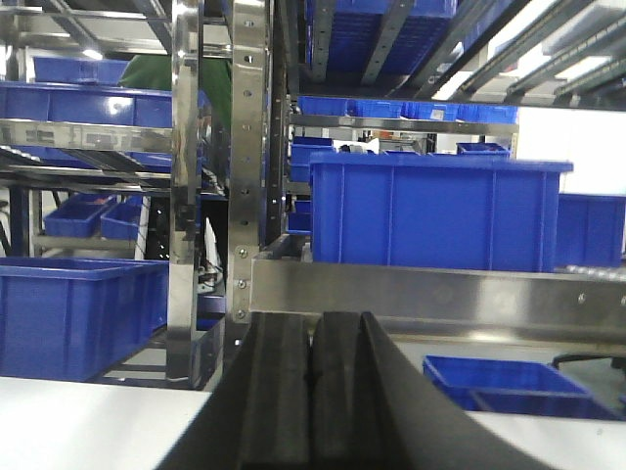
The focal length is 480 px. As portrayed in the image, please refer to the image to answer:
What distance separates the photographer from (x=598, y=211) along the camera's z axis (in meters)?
1.208

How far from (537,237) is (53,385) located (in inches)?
26.59

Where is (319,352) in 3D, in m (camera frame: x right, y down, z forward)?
(0.001, 0.027, 0.099)

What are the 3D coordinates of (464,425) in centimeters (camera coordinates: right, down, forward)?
(2.2, 3.1, 7.2)

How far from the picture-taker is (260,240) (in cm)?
78.9

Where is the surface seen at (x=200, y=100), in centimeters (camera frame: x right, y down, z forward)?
(-17.2, -18.2, 74.2)

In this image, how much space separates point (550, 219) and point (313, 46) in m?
0.727

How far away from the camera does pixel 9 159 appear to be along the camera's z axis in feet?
3.425

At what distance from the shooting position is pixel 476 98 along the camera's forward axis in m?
1.560

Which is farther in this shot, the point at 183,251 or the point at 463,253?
the point at 183,251

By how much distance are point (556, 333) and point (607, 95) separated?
1.220 meters

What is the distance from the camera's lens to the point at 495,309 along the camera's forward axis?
25.69 inches

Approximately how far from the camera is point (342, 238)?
0.659m

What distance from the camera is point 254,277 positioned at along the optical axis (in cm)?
64.4

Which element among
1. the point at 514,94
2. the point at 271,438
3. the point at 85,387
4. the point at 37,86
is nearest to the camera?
the point at 271,438

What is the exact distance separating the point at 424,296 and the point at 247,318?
28.7 cm

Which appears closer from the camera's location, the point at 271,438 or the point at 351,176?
the point at 271,438

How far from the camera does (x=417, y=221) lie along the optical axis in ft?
2.168

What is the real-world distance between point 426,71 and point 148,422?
112.9cm

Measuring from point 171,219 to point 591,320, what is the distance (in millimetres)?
618

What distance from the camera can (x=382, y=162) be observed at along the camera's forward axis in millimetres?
649

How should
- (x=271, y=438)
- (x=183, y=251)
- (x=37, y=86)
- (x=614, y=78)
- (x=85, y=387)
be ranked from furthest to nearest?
(x=614, y=78) → (x=37, y=86) → (x=183, y=251) → (x=85, y=387) → (x=271, y=438)

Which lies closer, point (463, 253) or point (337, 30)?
point (463, 253)
